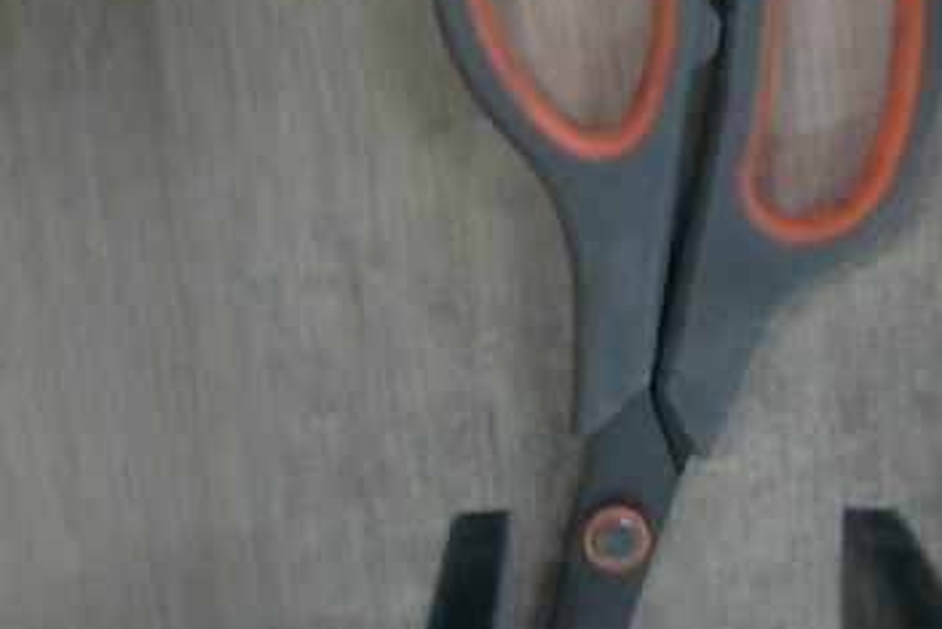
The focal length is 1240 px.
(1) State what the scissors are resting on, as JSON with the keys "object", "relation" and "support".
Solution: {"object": "scissors", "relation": "on", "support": "wood-grained surface"}
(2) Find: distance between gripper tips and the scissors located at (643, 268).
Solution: The separation between the fingertips and the scissors located at (643, 268) measures 51mm.
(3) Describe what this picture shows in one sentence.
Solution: A pair of grey and orange scissors lies on a greyish-brown wood-grained surface, with two dark gripper fingers visible at the bottom edge.
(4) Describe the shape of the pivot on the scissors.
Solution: The pivot is round.
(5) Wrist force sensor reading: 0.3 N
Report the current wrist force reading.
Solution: 0.3 N
